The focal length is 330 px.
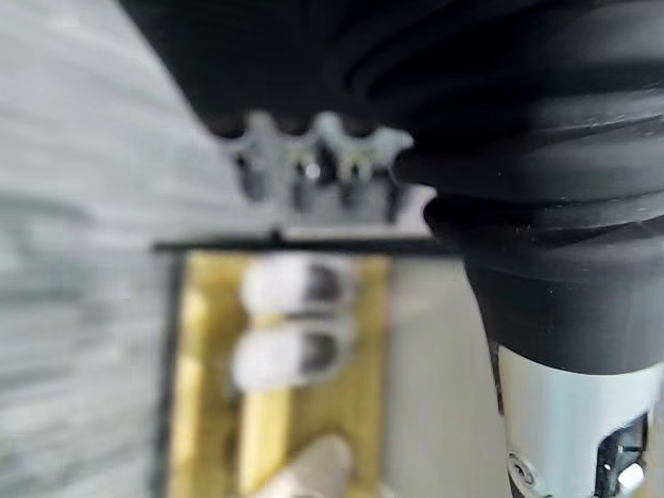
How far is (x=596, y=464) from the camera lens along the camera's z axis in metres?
0.089

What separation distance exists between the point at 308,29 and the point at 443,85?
0.097 ft

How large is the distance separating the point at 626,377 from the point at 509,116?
7.0cm

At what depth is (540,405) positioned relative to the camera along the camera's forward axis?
0.294 ft

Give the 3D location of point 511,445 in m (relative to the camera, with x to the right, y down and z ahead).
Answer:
(0.058, 0.064, 0.103)

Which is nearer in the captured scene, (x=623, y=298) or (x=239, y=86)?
(x=623, y=298)

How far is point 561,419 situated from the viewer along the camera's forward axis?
0.287ft

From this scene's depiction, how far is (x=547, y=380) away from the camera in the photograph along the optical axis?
0.086m

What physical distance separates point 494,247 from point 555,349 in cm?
3.4

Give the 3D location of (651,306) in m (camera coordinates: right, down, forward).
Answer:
(0.068, 0.012, 0.068)

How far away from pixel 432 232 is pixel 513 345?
38 millimetres

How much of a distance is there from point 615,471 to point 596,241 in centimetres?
7.6

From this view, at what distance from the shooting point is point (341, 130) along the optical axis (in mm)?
122

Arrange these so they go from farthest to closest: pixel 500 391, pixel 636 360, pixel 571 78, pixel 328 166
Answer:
pixel 328 166, pixel 500 391, pixel 636 360, pixel 571 78

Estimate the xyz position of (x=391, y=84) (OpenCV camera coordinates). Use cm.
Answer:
(1.2, -3.4, 7.0)

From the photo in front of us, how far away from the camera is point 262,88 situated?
9.1 cm

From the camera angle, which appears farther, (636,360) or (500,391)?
(500,391)

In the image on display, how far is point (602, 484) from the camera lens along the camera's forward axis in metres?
0.090

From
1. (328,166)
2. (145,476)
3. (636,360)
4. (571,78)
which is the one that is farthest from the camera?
(145,476)

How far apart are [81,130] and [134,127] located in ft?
0.268

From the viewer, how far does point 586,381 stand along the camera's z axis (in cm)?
8.1

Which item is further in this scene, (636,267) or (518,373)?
(518,373)

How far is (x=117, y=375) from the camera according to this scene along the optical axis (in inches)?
23.29
